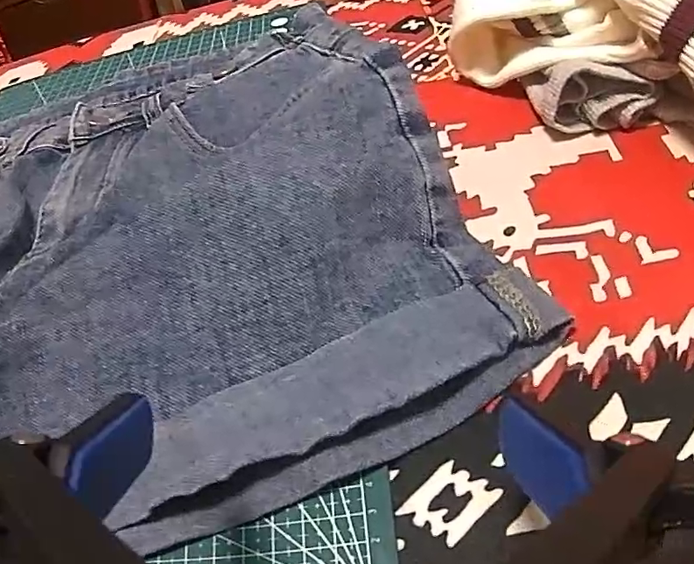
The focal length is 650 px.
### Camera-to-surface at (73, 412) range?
0.238 metres

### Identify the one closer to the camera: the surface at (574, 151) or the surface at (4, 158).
the surface at (574, 151)

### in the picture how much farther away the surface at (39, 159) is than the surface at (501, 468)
0.160 metres

